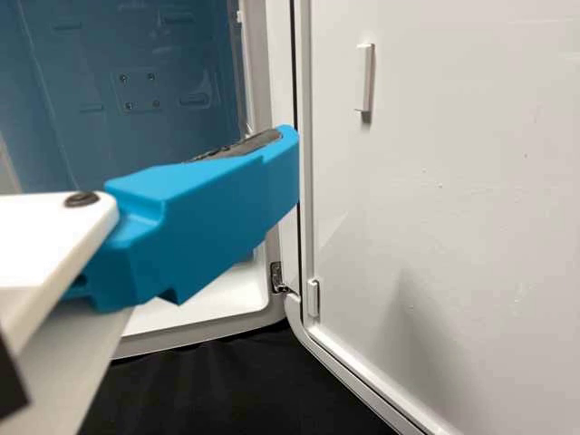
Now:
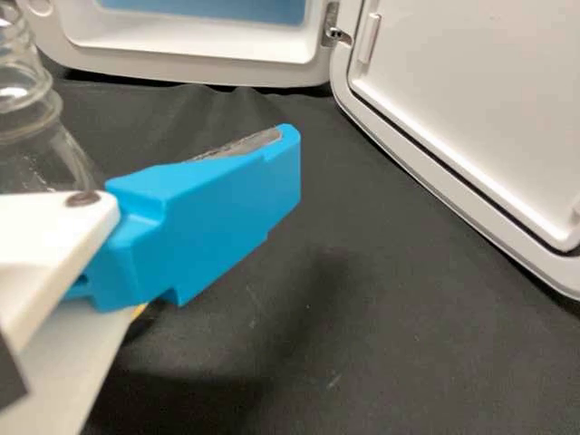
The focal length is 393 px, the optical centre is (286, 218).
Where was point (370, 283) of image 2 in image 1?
out of view
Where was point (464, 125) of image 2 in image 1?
[420, 389]
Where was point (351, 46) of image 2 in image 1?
[299, 300]
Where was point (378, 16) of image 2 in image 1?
[316, 283]
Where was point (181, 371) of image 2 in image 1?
out of view
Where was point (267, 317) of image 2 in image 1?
out of view
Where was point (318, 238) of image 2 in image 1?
out of view
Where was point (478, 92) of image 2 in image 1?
[422, 364]
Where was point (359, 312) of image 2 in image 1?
out of view
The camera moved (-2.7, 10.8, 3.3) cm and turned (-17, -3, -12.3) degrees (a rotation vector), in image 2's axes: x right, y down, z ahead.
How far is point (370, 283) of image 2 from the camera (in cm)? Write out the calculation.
Same point in image 1: out of view, so can't triangulate
Depth by eye ≈ 22.9 cm
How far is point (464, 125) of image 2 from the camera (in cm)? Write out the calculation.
Same point in image 1: (420, 389)
Lens distortion: small
Without the rotation = (420, 389) rotated by (17, 3, 12.3) degrees = (405, 290)
Shift in y = 290 − 125 = 165 px
Pixels from centre = 290 − 218 = 72 px
Depth = (focal length × move down − pixels from centre × move ahead) ÷ shift = (393 × 10.8 − 72 × 3.3) ÷ 165 = (4244.4 − 237.6) ÷ 165 = 4006.8 ÷ 165 = 24.3 cm
